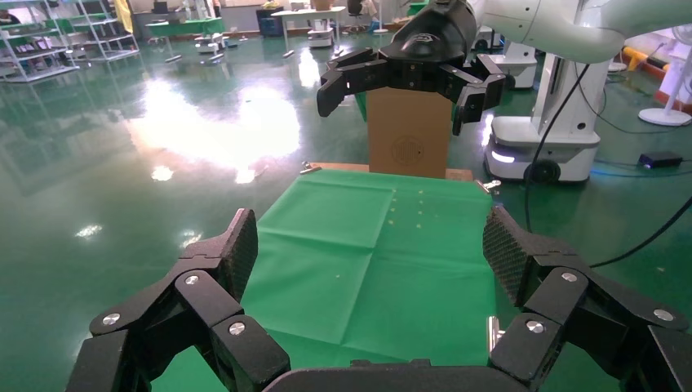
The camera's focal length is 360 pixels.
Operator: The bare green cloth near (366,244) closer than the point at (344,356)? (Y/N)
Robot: N
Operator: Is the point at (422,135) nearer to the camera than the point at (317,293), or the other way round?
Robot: The point at (317,293)
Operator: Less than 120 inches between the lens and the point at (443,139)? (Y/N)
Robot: Y
